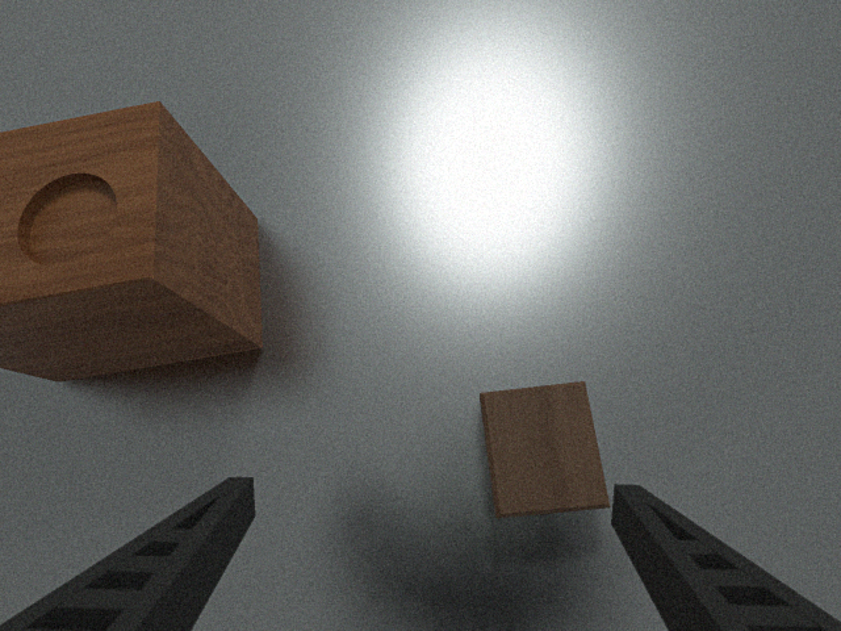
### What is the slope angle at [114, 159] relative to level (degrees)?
0°

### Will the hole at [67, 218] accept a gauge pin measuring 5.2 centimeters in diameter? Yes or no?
No

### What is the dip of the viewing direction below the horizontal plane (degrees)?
71°

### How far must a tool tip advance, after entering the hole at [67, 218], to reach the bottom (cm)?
0.3 centimeters

